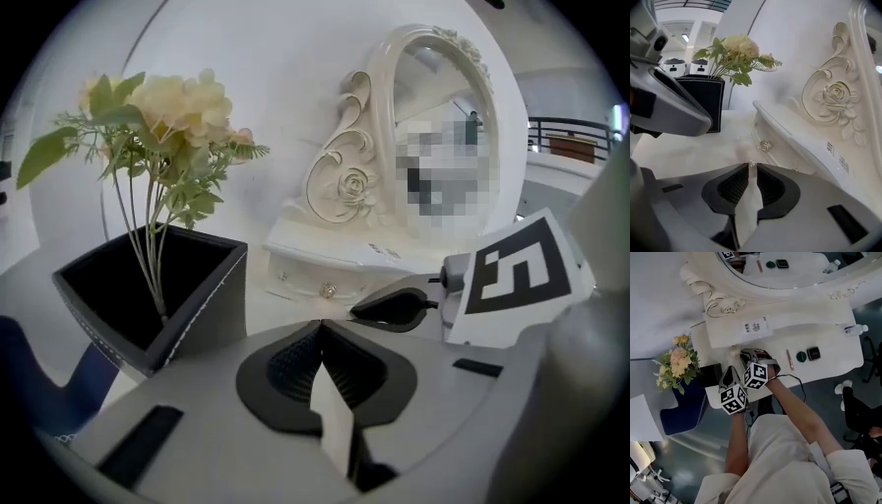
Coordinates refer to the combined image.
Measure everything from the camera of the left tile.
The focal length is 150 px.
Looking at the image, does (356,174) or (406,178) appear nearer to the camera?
(356,174)

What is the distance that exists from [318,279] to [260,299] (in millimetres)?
89

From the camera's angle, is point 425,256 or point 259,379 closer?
point 259,379

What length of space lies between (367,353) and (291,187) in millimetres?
272

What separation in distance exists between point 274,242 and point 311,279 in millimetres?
70

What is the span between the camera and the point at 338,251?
0.20m

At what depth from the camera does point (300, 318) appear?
0.622ft

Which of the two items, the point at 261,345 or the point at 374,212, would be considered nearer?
the point at 261,345

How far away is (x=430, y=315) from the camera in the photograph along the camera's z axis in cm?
9.8

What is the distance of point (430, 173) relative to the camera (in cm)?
29.6

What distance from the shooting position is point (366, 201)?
286mm

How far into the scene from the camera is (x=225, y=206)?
0.847 feet

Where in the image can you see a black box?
[148, 296]

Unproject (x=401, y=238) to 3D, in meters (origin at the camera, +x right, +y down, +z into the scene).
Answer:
(0.207, -0.028, 0.338)

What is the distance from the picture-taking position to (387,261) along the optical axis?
8.18 inches

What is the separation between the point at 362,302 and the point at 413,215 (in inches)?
10.13

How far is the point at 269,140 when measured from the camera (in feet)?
0.75

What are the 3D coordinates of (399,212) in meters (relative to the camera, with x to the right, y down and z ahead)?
(0.181, -0.084, 0.299)
